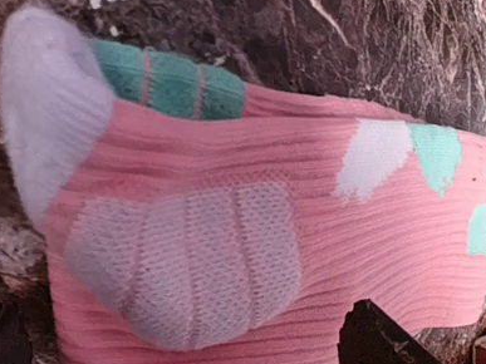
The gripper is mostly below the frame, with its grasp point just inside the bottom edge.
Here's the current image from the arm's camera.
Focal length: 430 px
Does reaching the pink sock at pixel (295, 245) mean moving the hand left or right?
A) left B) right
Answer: B
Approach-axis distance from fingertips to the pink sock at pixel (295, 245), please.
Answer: 1.7 cm
